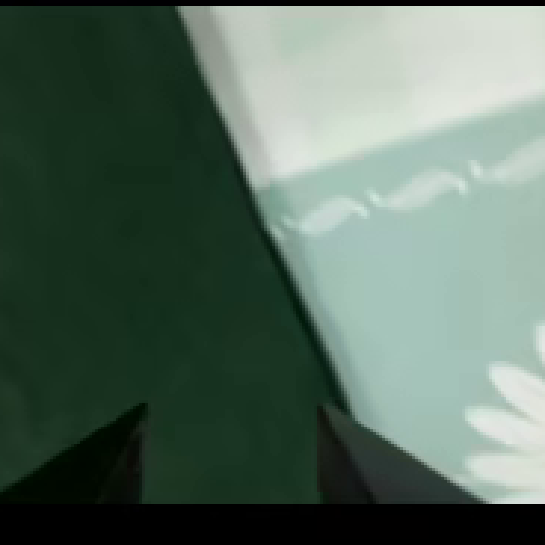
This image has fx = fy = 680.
- need distance the surface at (4, 143) to the surface at (339, 253)
- approx. 5.1 inches
- need distance the surface at (330, 312) to the surface at (430, 395)
- approx. 2.0 inches
- need distance the surface at (318, 259) to the surface at (279, 63)
- approx. 3.0 inches
- Can you tell how far the surface at (279, 63) is from the camera?
- approx. 10.0 inches
- From the camera, how far is the surface at (339, 253)?
- approx. 10.5 inches
- Depth comparison between the surface at (4, 143) and the surface at (330, 312): which is farther?
- the surface at (330, 312)
- Could you check if the surface at (318, 259) is closer to the camera than 4 inches?
- no
- How far off is the surface at (430, 395) from whoever took this picture?
- approx. 10.5 inches
